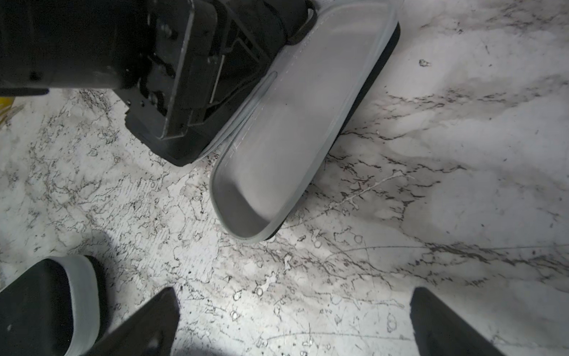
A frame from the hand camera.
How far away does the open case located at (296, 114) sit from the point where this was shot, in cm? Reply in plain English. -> The camera is separated from the open case located at (296, 114) by 19.9 cm.
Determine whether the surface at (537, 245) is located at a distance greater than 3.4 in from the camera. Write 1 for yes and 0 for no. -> 1
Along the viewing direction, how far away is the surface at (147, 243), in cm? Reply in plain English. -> In this image, the depth of the surface at (147, 243) is roughly 23.3 cm.
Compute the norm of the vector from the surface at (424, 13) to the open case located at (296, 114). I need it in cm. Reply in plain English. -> The distance of the surface at (424, 13) from the open case located at (296, 114) is about 12.0 cm.
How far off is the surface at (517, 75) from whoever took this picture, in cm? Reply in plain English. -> The camera sees the surface at (517, 75) at a depth of 14.9 cm.
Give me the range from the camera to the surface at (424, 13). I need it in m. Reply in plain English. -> The estimated depth of the surface at (424, 13) from the camera is 0.174 m.
